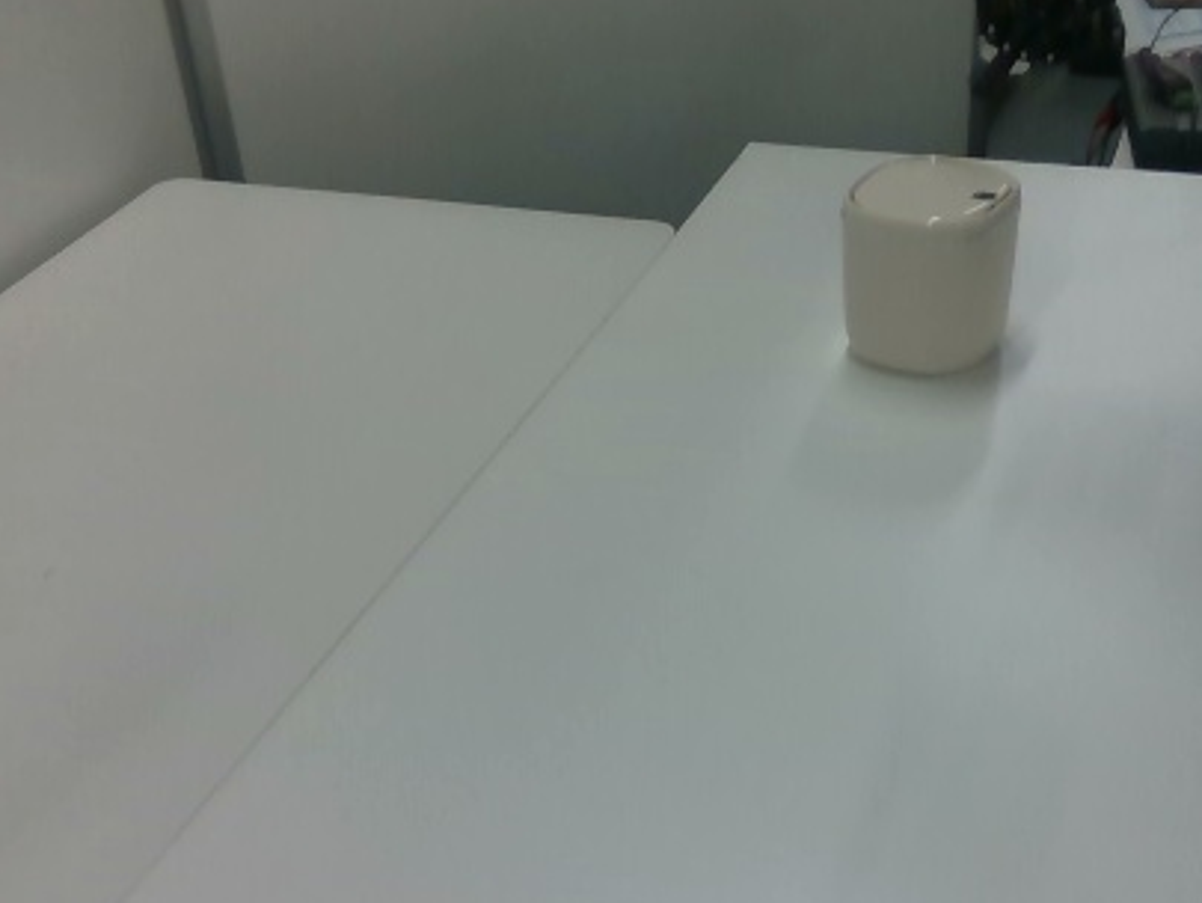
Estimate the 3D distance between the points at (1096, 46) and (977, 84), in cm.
8.6
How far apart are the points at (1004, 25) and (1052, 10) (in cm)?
3.9
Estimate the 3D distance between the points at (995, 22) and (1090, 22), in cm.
7.0
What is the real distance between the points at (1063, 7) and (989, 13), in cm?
5.0
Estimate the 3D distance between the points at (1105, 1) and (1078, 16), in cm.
2.0
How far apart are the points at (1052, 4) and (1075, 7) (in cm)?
1.7
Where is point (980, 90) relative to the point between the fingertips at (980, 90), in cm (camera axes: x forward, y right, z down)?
-1.2, -0.2, 0.4
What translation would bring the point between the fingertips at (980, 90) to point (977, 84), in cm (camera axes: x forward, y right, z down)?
-1.5, -0.5, 0.0
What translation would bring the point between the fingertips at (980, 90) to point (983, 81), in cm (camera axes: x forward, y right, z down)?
-1.8, -0.1, -0.1
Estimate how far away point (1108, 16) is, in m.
1.27
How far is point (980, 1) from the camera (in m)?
1.25
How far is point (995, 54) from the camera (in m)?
1.29
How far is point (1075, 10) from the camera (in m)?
1.25
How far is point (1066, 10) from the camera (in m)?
1.25
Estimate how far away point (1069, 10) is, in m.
1.25
